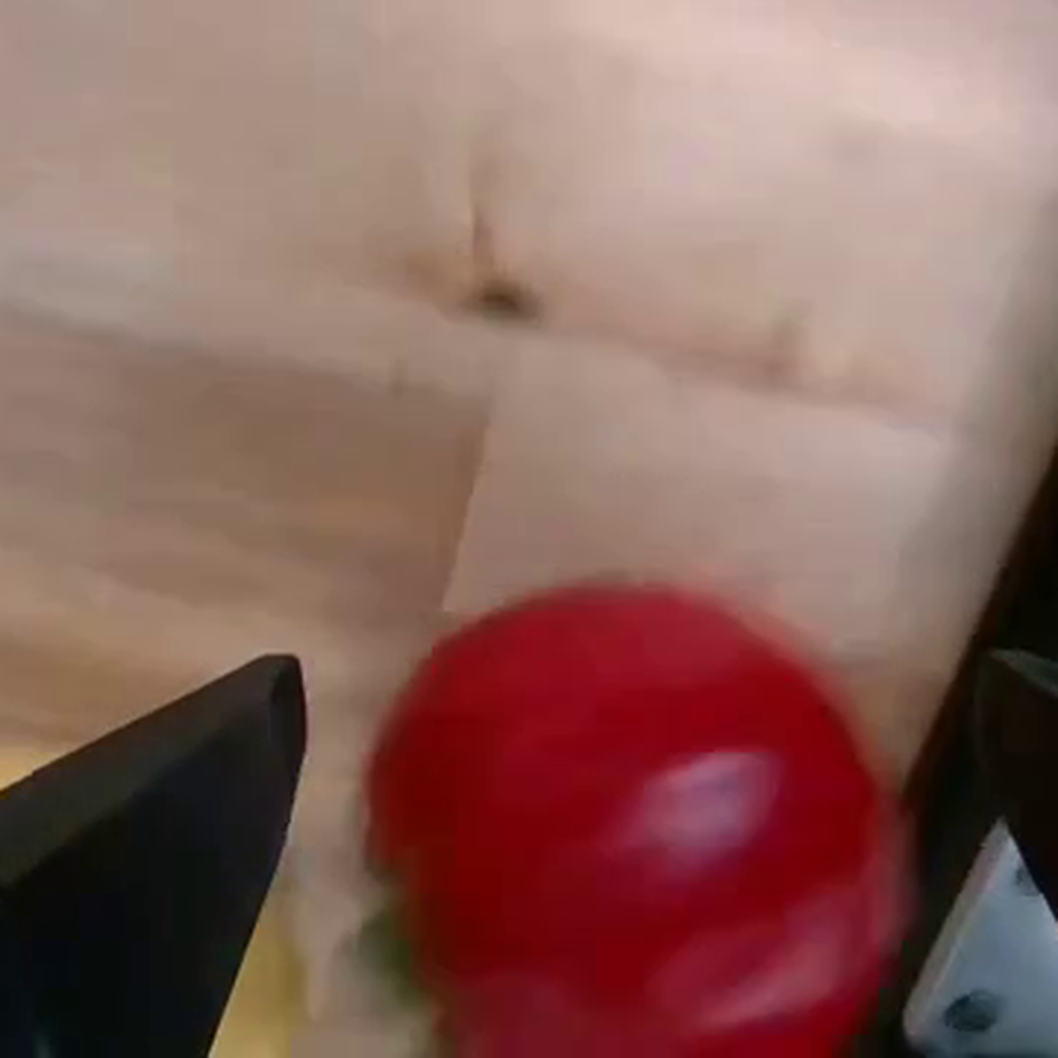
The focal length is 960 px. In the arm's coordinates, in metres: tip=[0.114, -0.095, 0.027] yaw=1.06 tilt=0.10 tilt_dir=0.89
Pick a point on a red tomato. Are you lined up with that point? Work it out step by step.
Red tomato: at (639, 839)
Where the gripper would land: (609, 555)
Offset right in the picture ≈ -0.002 m
Offset up in the picture ≈ -0.021 m
Picture right, in the arm's axes = (cos(yaw), sin(yaw)) = (cos(1.06), sin(1.06)) = (0.489, 0.872)
Picture up, in the arm's axes = (-sin(yaw), cos(yaw)) = (-0.872, 0.489)
Move = offset right * picture right + offset up * picture up = -0.002 * (0.489, 0.872) + (-0.021) * (-0.872, 0.489) = (0.017, -0.012) m
Goal = tip + move = (0.114, -0.095) + (0.017, -0.012) = (0.131, -0.107) m
Distance to move = sqrt(0.017^2 + (-0.012)^2) = 0.021 m
Lined up (within 0.02 m)? 0.021 >= 0.02, so no
